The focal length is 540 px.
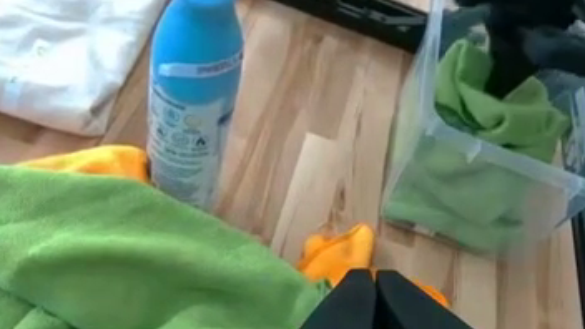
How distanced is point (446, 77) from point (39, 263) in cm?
34.6

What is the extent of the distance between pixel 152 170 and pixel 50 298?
0.117m

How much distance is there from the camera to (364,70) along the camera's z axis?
66.8 cm

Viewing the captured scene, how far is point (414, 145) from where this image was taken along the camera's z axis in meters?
0.461

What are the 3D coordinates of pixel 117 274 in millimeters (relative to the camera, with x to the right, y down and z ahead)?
(-120, 77, 375)

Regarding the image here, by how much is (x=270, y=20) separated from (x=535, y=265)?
1.385 feet

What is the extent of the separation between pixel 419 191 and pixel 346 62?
23.4 cm

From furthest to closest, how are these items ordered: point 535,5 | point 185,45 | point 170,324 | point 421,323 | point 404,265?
point 404,265 → point 535,5 → point 170,324 → point 185,45 → point 421,323

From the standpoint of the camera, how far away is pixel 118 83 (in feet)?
1.732

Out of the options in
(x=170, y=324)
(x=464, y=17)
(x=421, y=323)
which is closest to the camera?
(x=421, y=323)

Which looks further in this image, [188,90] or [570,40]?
[570,40]

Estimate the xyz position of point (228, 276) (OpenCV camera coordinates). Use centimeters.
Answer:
(-4.6, 8.2, 39.3)

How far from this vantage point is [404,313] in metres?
0.080

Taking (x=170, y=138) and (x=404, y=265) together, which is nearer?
(x=170, y=138)

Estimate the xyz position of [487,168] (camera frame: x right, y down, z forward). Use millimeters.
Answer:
(163, 4, 440)

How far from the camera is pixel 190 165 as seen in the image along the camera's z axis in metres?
0.405

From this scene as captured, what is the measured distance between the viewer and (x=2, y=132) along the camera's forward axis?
0.486m

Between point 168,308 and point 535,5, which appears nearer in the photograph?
point 168,308

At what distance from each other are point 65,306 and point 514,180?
13.98 inches

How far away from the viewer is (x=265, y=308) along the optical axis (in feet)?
1.300

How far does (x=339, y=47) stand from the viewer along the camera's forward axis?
68.4cm

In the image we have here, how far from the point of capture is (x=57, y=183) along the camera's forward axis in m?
0.394

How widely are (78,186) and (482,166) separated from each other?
31.4 cm
